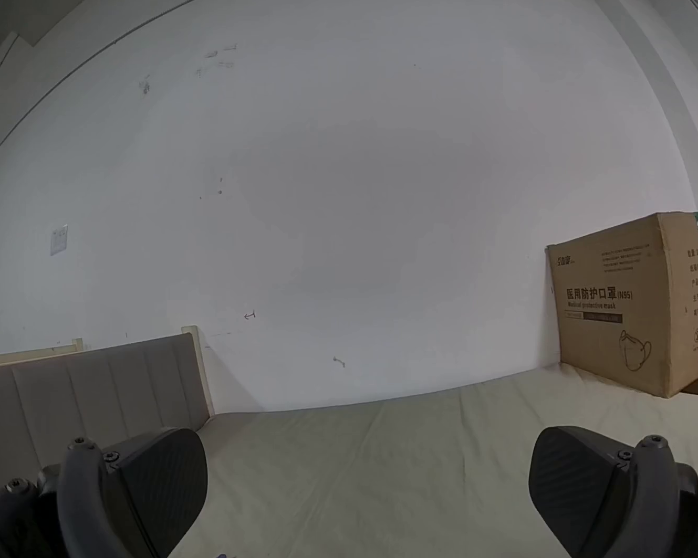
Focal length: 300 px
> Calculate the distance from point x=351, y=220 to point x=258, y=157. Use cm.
approximately 50.6 cm
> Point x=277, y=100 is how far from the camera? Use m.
approximately 1.204 m
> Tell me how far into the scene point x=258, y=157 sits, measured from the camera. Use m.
approximately 1.190 m
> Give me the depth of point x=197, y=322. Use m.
approximately 1.168 m
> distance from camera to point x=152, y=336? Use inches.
approximately 46.5 in
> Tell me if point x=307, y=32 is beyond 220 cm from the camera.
no
